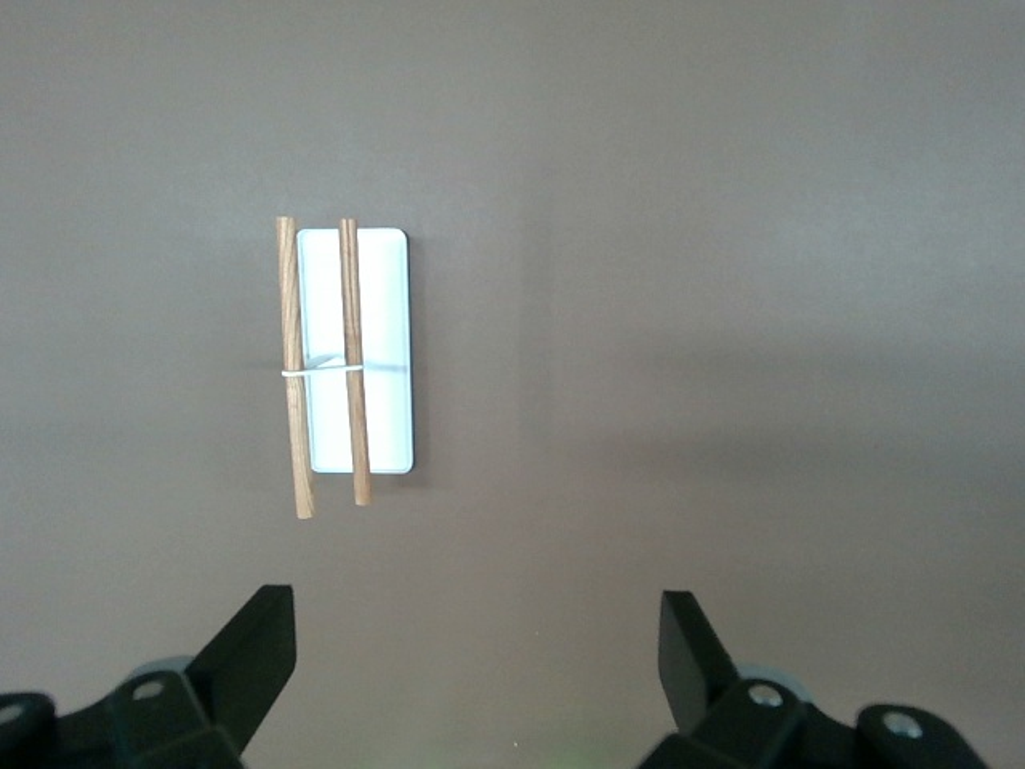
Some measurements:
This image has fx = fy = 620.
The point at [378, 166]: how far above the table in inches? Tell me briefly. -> Measured up from the table, the point at [378, 166] is at 0.0 inches.
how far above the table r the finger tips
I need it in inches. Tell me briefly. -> The tool tip's height over the table is 17.7 inches.
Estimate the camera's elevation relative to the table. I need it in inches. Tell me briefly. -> The camera is 23.7 inches above the table.
